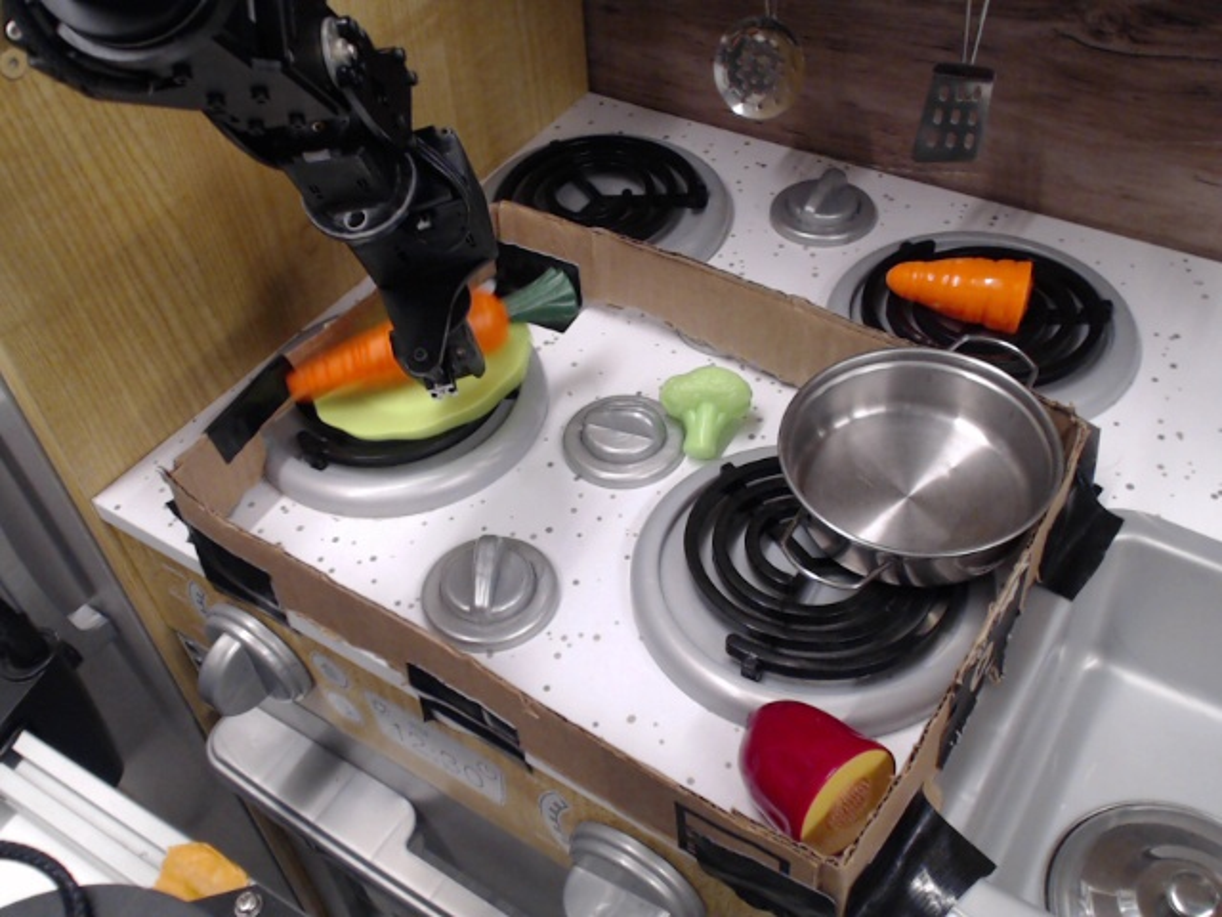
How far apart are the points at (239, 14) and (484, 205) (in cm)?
14.7
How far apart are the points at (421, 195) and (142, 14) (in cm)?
14.4
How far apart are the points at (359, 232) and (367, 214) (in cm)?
0.6
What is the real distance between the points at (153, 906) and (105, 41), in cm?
19.3
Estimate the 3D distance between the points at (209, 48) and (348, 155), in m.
0.087
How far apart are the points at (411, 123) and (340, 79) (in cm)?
6.0
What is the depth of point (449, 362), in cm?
43.6
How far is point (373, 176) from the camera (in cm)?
36.3
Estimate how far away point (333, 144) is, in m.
0.351
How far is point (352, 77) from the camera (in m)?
0.321
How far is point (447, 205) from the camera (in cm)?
38.6
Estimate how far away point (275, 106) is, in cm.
30.9
